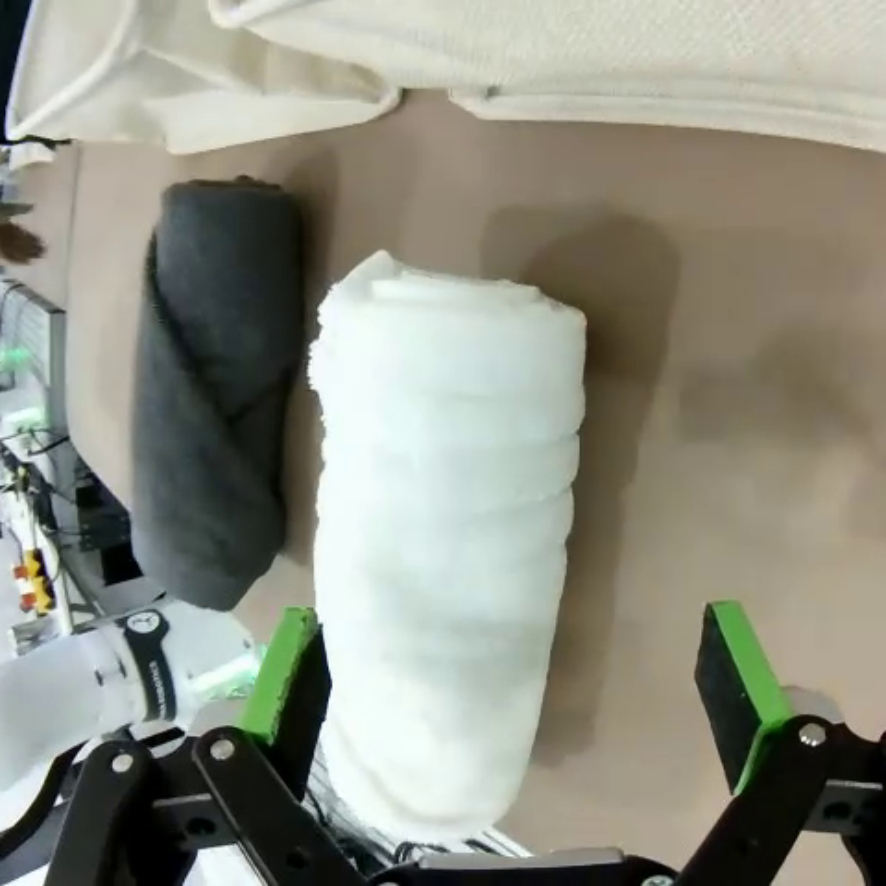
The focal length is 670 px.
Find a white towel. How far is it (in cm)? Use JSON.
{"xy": [447, 554], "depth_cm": 19.4}
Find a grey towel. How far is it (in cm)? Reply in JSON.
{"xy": [216, 408], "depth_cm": 29.6}
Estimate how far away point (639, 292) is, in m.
0.212
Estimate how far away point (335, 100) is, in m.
0.265
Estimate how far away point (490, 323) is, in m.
0.181
